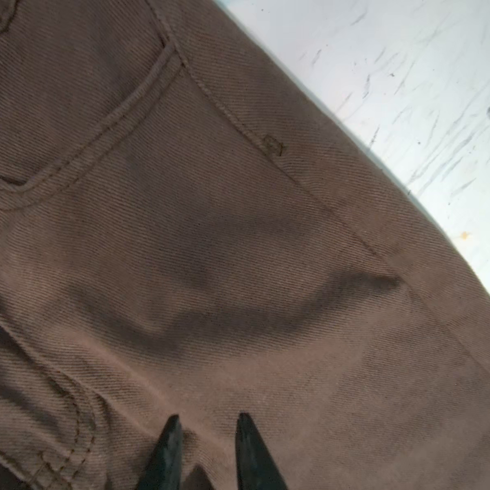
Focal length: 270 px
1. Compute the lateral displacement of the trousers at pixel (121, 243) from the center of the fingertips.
Roughly 0.039 m to the left for the trousers at pixel (121, 243).
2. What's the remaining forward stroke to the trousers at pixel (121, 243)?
0.059 m forward.
